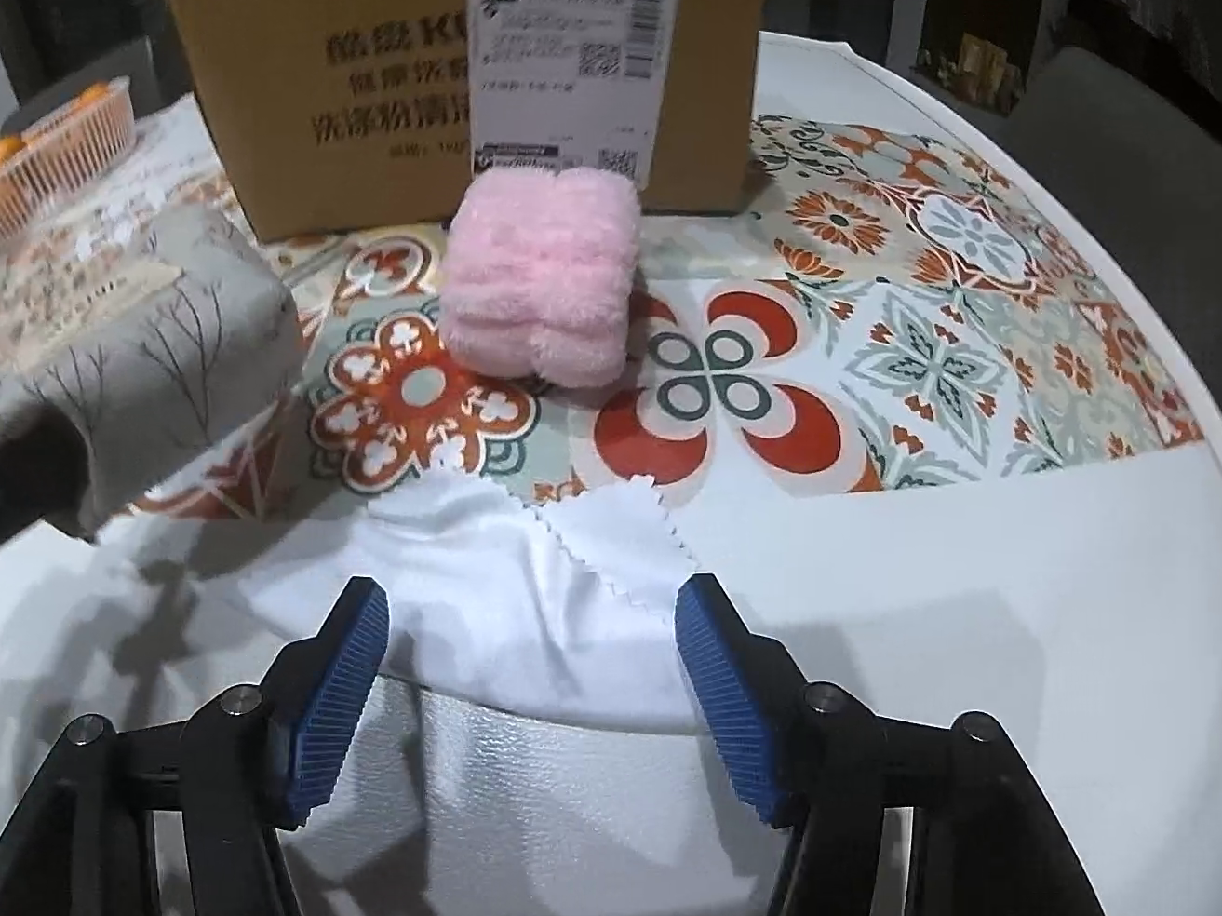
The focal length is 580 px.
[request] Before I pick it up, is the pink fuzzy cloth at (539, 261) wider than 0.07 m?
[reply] No
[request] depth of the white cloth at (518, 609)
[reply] 0.133 m
